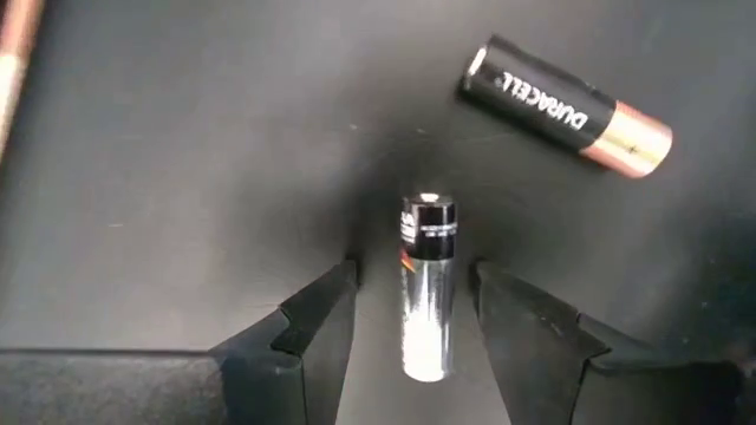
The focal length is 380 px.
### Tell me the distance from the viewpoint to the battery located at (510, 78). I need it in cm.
8.4 centimeters

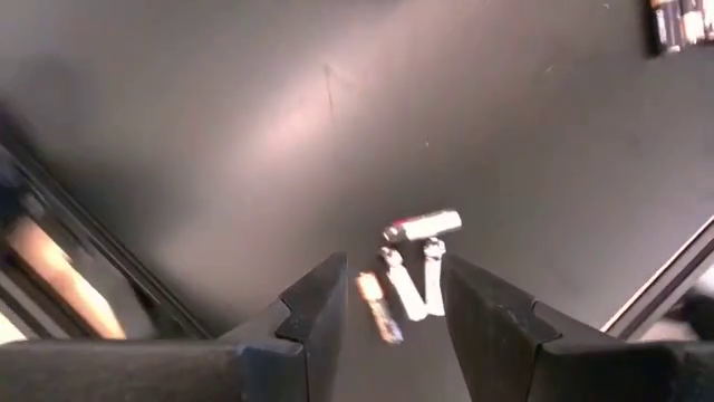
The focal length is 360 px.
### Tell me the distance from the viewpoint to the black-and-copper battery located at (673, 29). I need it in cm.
24.7 centimeters

